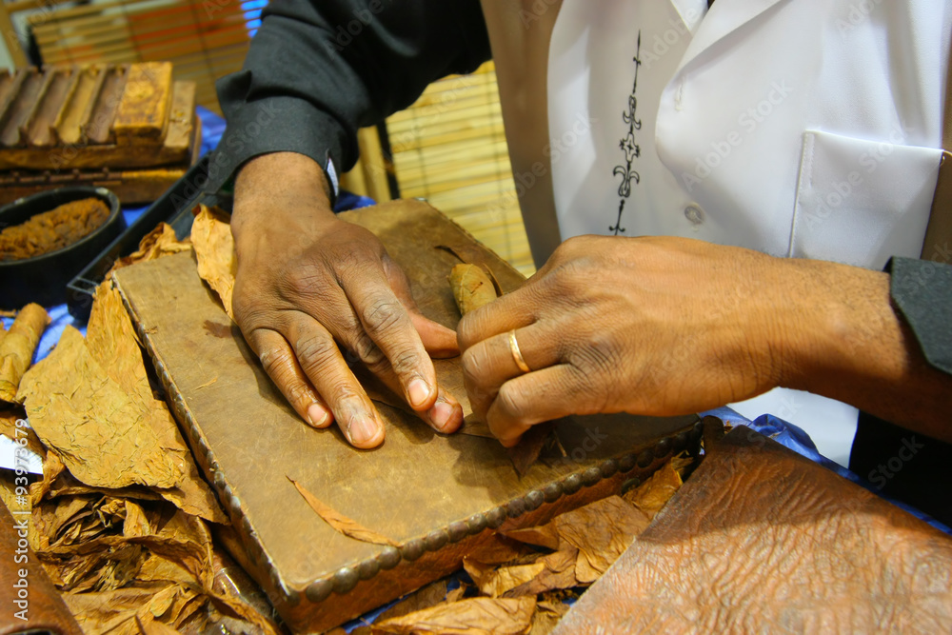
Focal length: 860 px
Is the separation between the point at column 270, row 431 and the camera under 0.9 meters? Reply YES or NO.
YES
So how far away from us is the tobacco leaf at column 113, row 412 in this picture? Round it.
0.51 meters
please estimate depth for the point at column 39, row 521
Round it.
0.47 meters
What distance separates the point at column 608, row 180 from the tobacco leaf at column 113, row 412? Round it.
0.37 meters
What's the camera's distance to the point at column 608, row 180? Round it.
0.64 meters
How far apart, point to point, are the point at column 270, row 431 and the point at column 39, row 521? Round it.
0.13 meters
